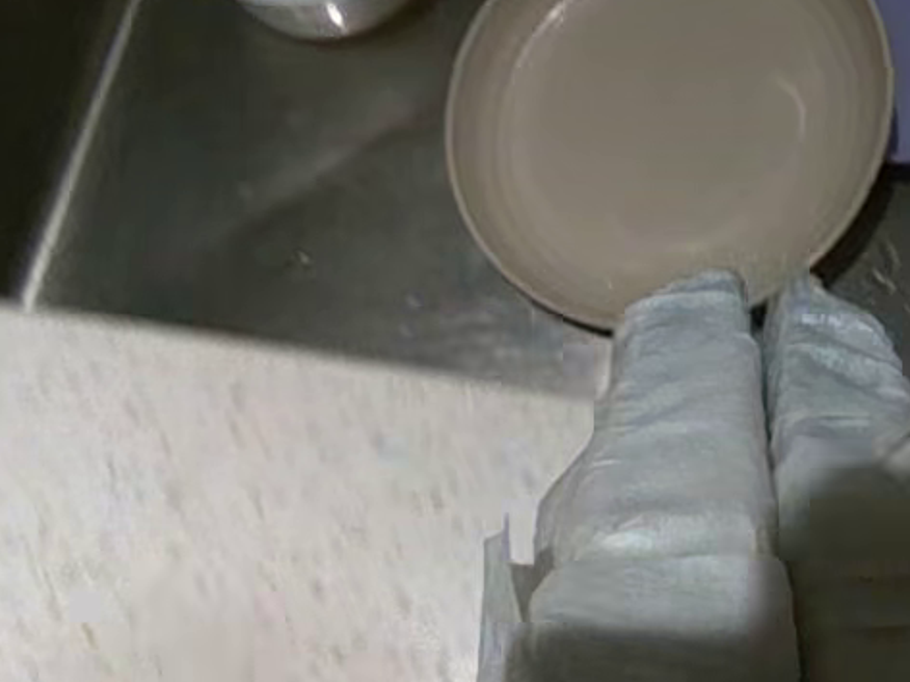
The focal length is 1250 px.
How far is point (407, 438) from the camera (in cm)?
30.6
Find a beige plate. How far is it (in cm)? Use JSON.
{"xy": [671, 70], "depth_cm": 53.4}
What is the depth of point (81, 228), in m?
0.566
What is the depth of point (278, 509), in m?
0.303
